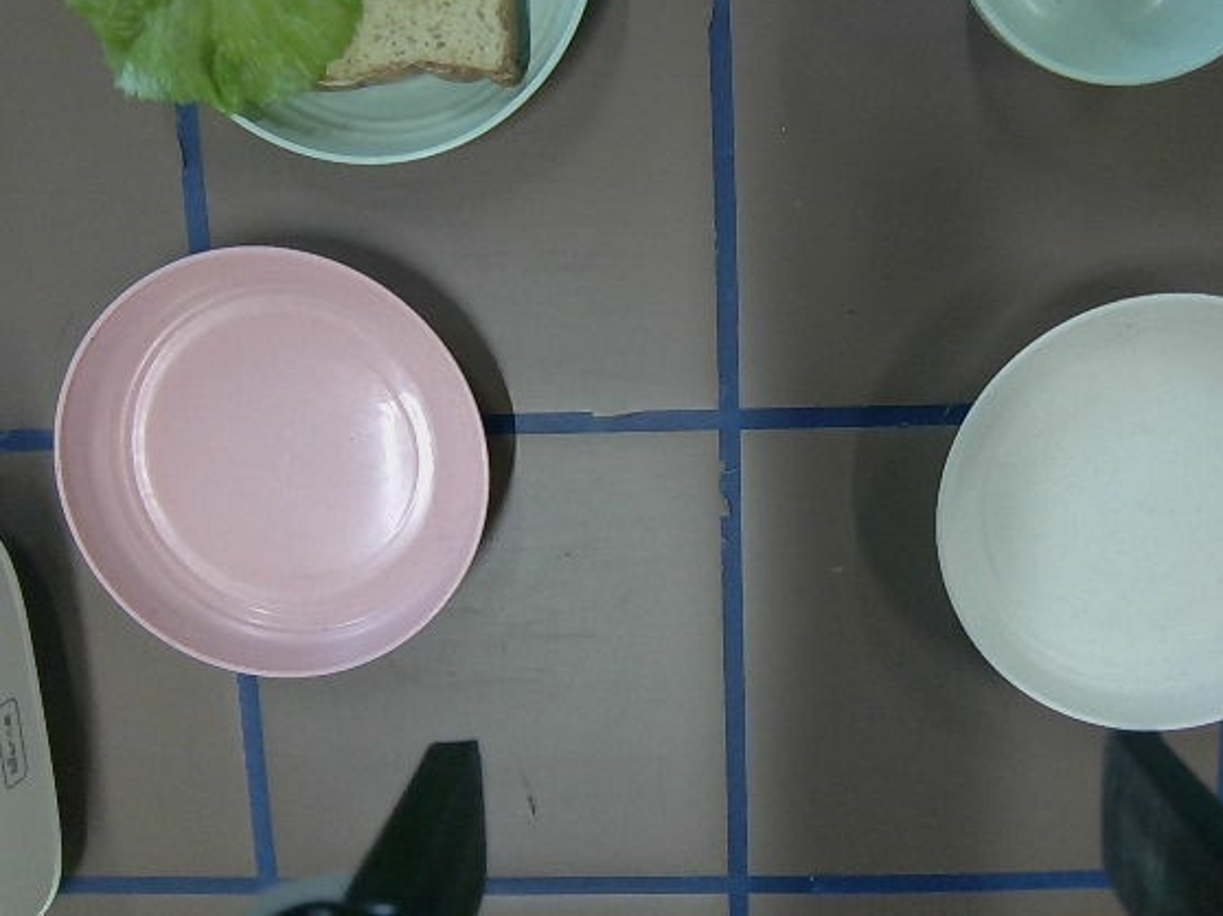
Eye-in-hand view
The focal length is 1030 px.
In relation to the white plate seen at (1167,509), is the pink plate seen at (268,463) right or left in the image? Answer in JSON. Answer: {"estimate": "left"}
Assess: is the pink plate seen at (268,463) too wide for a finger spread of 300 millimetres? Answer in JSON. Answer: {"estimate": false}
